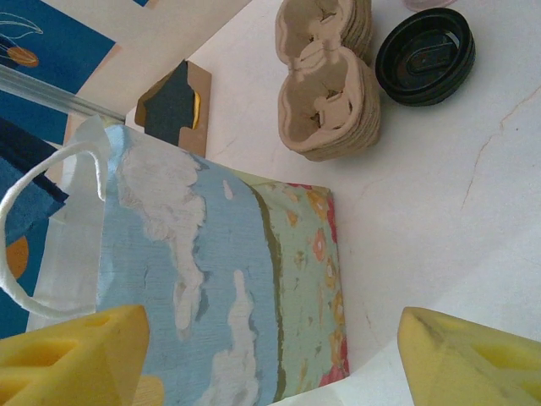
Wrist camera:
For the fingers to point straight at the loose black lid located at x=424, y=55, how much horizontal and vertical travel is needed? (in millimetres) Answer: 155 mm to the right / 56 mm up
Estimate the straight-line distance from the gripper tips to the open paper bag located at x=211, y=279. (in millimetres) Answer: about 135 mm
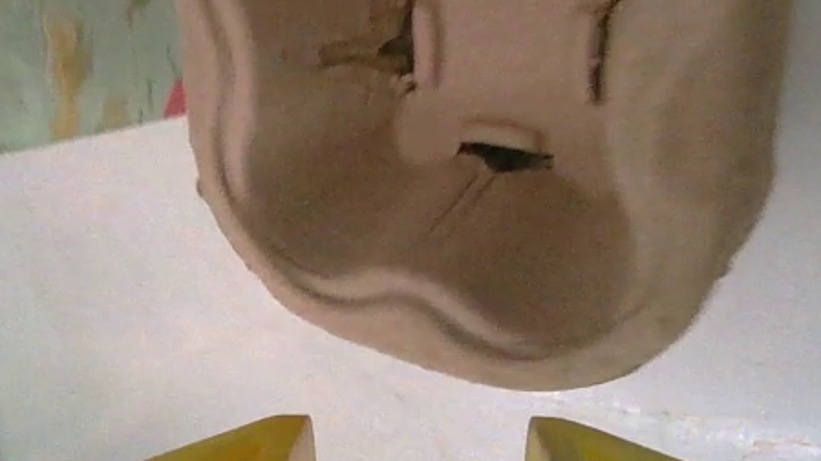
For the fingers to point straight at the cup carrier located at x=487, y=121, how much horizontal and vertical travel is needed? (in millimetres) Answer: 15 mm to the right / 16 mm up
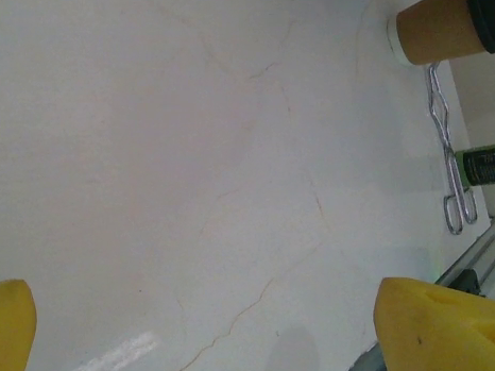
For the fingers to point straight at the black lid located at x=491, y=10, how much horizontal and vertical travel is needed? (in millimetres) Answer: 275 mm to the right / 17 mm up
